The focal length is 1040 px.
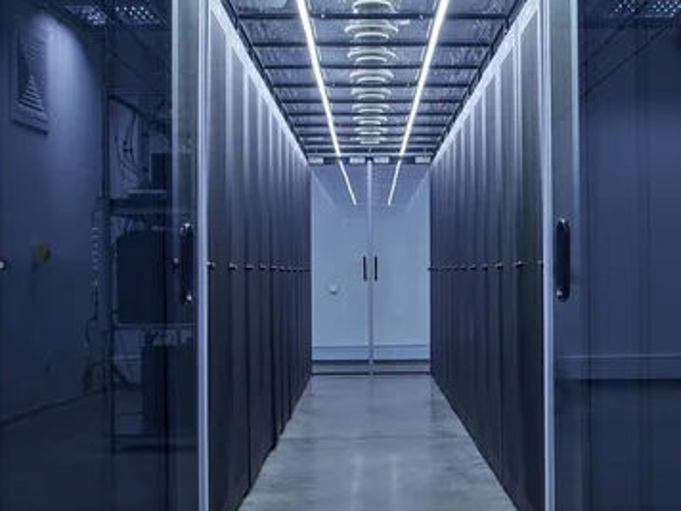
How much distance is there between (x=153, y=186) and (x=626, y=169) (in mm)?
1698

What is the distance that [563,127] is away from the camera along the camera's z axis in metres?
3.96

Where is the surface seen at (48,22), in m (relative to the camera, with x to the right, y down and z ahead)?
(-1.03, -0.83, 3.74)

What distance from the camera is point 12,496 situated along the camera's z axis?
12.1 feet

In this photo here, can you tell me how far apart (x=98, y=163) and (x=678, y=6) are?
84.6 inches

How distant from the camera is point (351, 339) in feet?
51.2

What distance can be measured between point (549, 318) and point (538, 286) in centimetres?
89

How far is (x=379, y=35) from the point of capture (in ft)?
22.5

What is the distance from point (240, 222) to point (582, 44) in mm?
2741

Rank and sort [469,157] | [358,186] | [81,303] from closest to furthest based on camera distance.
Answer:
[81,303] < [469,157] < [358,186]

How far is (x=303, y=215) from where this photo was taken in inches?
466

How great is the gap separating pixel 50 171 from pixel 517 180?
2592 mm

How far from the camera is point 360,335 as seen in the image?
15.6 metres

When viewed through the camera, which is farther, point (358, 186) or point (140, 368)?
point (358, 186)

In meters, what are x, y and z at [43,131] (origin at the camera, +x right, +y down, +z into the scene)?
(-1.04, -0.44, 3.71)

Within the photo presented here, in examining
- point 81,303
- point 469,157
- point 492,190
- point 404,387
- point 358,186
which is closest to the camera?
point 81,303

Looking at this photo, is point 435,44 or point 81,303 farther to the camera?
point 435,44

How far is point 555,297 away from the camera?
4.02m

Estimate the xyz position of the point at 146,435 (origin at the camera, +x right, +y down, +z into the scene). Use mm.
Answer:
(-681, 632, 3716)

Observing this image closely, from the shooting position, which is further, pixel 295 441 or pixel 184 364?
pixel 295 441

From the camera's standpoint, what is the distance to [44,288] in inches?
145

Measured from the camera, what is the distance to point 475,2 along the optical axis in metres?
6.30

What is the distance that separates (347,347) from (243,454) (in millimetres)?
9718
